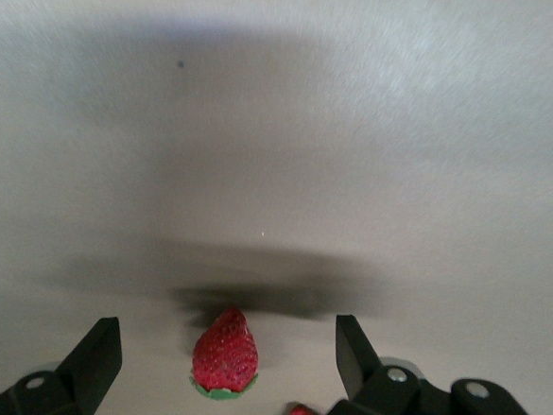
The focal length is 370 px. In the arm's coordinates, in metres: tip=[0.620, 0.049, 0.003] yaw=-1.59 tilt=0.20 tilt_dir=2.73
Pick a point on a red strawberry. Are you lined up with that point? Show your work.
Red strawberry: pixel (226, 358)
Where the gripper would land: (228, 322)
Gap right in the image ≈ 0.000 m
Gap up in the image ≈ -0.010 m
Image right, in the arm's axes = (cos(yaw), sin(yaw)) = (cos(-1.59), sin(-1.59)) = (-0.019, -1.000)
Image up, in the arm's axes = (-sin(yaw), cos(yaw)) = (1.000, -0.019)
Move = gap right × image right + gap up × image up = 0.000 × (-0.019, -1.000) + (-0.010) × (1.000, -0.019) = (-0.010, 0.000) m
Target = tip + move = (0.620, 0.049) + (-0.010, 0.000) = (0.610, 0.049) m
Distance to move = √((-0.010)² + 0.000²) = 0.010 m
Lined up (within 0.02 m)? 0.010 < 0.02, so yes
